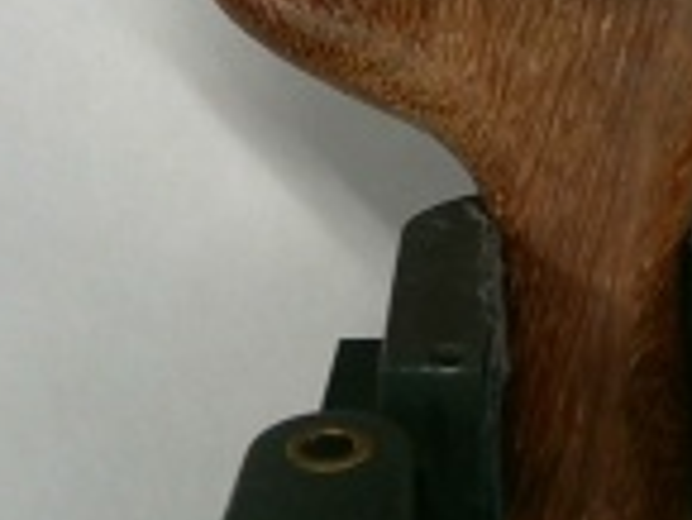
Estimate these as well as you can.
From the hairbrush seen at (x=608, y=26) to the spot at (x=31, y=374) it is 82 millimeters.
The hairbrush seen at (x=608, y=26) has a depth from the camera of 82 millimeters.
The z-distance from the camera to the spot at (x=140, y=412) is 127 millimeters.
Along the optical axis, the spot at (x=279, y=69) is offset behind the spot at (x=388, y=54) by 47 millimeters.
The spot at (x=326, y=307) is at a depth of 127 millimeters.
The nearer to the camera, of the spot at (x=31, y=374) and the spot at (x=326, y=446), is the spot at (x=326, y=446).
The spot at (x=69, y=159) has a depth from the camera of 135 millimeters.
